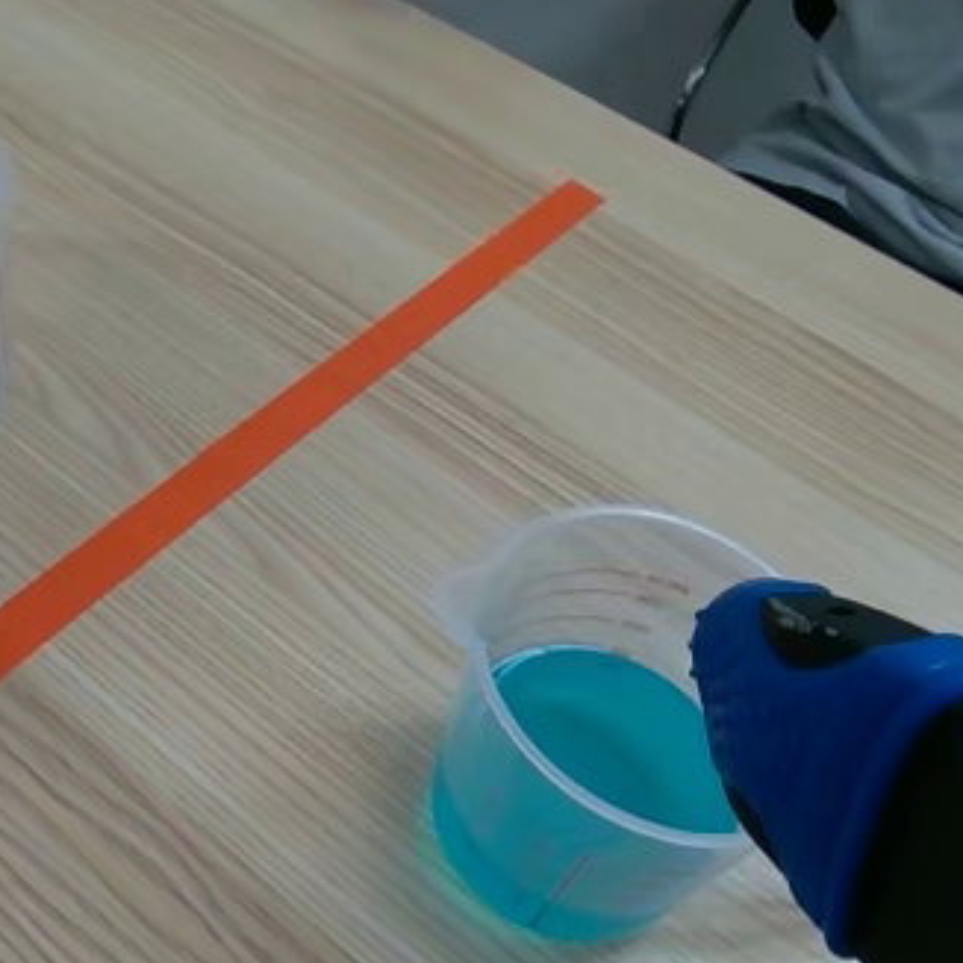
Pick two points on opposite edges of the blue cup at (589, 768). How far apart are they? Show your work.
Physical size: about 11.8 cm
Edges: (575, 941), (612, 507)
Size in the image = sqrt((612 - 575)^2 + (941 - 507)^2) = 436 px
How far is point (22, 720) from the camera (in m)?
0.340
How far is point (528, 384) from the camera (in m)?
0.442
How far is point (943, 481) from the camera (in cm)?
43.3
